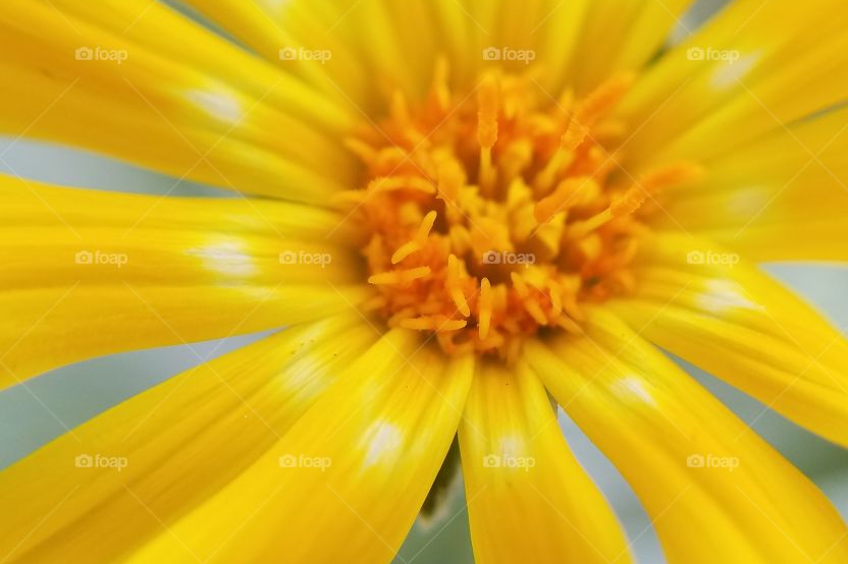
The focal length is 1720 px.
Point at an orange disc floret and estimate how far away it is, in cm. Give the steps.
Pixel: (494, 212)
Endpoints: (364, 254), (653, 178)
Size in pixels = √((653 - 364)² + (254 - 178)²) = 299 px
Actual size ≈ 1.5 cm
Depth = focal length · actual size / size in pixels = 1720 · 1.5 / 299 = 8.6 cm
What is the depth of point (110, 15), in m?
0.081
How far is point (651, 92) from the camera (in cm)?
8.9
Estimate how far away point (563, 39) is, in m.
0.089
